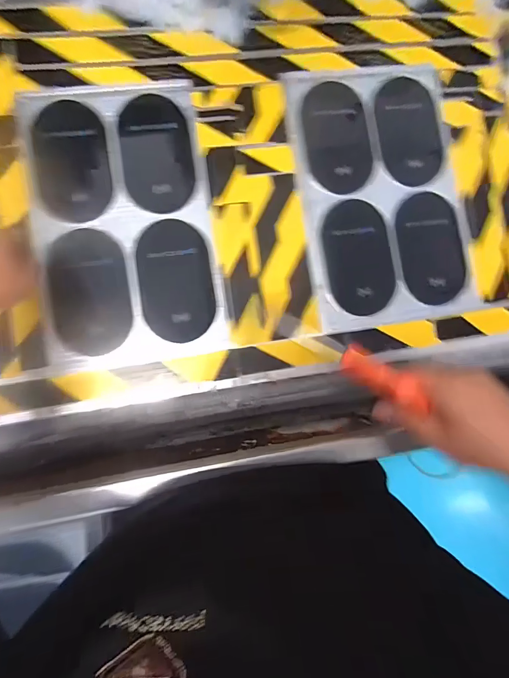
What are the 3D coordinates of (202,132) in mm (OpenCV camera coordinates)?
(-76, -304, 528)

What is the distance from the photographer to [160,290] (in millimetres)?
507

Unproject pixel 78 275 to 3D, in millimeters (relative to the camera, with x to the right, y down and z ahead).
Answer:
(-238, -87, 485)

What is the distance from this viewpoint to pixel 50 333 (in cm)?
48.0

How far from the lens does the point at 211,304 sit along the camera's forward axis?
514mm

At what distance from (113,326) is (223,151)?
300 millimetres

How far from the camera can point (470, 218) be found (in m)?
0.564

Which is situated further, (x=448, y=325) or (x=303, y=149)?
(x=448, y=325)

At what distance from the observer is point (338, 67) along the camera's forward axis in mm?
550

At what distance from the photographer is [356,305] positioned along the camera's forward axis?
0.543 metres

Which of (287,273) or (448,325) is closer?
(287,273)

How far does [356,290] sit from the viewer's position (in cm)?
53.9

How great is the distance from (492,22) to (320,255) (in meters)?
0.501

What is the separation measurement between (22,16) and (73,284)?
0.388 metres

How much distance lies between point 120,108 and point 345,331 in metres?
0.460

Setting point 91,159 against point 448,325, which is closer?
point 91,159

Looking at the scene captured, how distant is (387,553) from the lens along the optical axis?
0.384 metres

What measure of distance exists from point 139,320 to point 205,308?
9.3 centimetres

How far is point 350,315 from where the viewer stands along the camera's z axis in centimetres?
54.4

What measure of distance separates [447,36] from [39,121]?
2.159 feet

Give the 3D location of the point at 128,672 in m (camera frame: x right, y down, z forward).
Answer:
(-0.061, 0.162, 0.175)
